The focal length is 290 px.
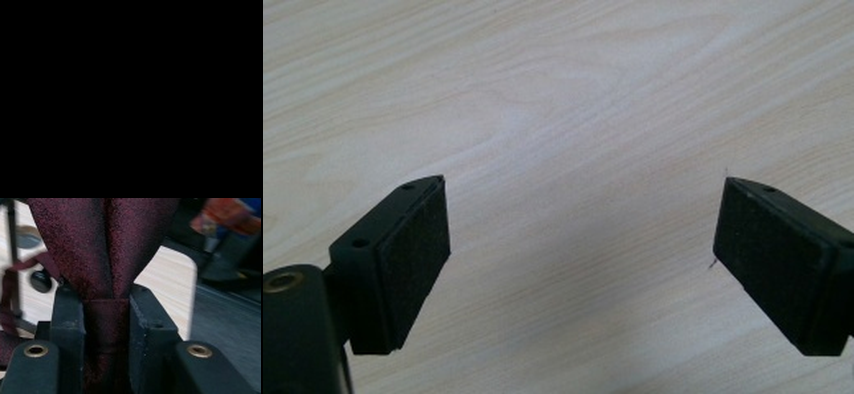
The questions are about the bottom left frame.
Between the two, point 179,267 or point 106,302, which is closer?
point 106,302

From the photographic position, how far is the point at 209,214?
98.0 cm

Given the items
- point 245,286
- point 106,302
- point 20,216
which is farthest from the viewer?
point 245,286

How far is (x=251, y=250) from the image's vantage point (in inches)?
58.28

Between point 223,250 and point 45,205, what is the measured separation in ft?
5.34

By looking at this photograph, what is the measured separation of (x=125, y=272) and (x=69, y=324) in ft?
0.09

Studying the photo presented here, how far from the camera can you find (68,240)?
89 millimetres

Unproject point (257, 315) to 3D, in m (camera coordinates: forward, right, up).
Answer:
(1.400, 0.548, -0.083)

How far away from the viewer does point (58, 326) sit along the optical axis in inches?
2.96

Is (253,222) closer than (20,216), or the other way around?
(20,216)

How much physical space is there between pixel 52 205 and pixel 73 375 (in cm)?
5.2

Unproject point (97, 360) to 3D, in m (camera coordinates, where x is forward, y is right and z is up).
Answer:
(0.094, -0.011, -0.021)

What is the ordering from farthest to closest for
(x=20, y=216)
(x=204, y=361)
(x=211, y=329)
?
(x=211, y=329) → (x=20, y=216) → (x=204, y=361)

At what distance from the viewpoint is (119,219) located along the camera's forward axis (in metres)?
0.09

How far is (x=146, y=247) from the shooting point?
0.314ft

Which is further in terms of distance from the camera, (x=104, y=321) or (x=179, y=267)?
(x=179, y=267)

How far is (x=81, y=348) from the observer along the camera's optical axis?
0.08 m

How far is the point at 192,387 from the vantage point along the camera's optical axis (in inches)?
2.57

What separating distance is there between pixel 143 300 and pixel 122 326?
11 mm

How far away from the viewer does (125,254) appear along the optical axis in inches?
3.67

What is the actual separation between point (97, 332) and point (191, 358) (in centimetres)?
3.3

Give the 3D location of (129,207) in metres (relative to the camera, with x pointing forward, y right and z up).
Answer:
(0.091, -0.001, 0.028)

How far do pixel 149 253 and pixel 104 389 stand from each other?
4.6 cm
